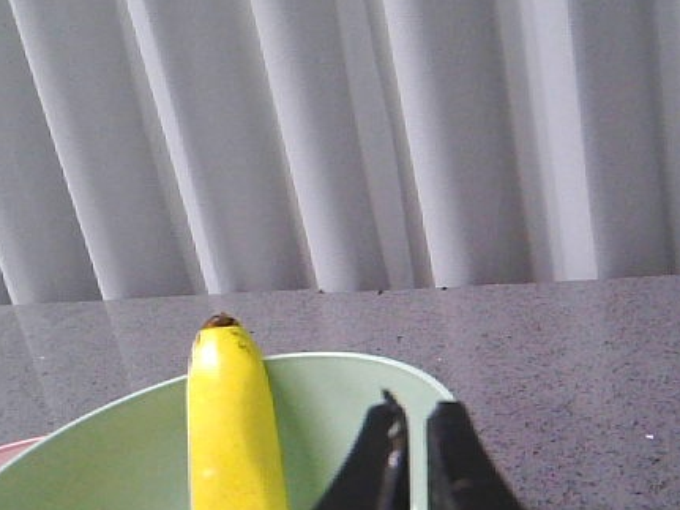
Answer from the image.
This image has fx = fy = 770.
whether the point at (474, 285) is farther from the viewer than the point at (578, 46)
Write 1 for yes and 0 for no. 1
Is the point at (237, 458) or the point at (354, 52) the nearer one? In the depth comparison of the point at (237, 458) and the point at (354, 52), the closer one is the point at (237, 458).
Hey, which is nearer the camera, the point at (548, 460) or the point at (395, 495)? Weighing the point at (548, 460) against the point at (395, 495) for camera distance, the nearer is the point at (395, 495).
